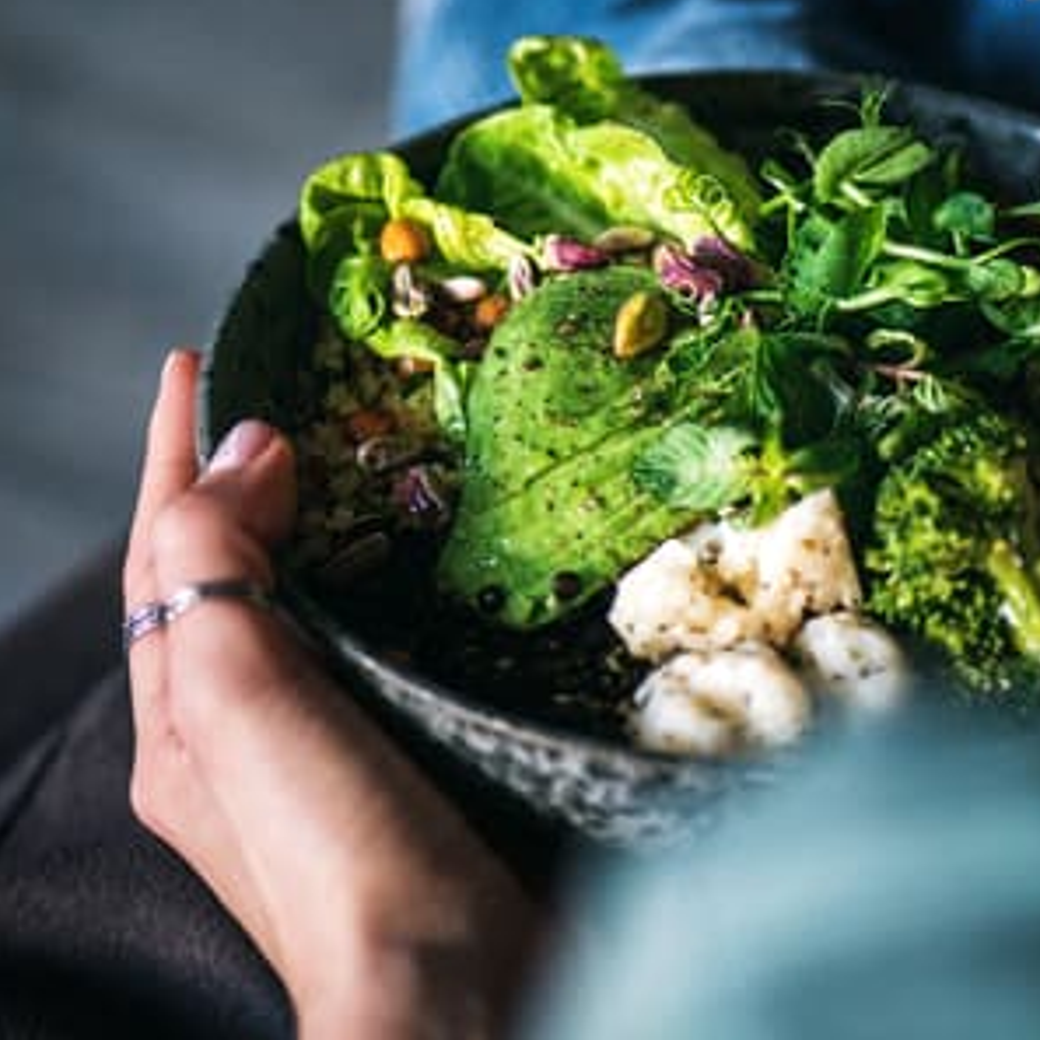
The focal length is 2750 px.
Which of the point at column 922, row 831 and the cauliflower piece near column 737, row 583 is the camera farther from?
cauliflower piece near column 737, row 583
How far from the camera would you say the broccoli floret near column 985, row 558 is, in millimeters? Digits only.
456
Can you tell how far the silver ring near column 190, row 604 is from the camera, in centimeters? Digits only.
46.1
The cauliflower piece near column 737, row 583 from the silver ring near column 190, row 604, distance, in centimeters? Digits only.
9.2
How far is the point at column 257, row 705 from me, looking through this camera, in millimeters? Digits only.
454
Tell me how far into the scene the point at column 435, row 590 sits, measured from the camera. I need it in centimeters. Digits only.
47.8
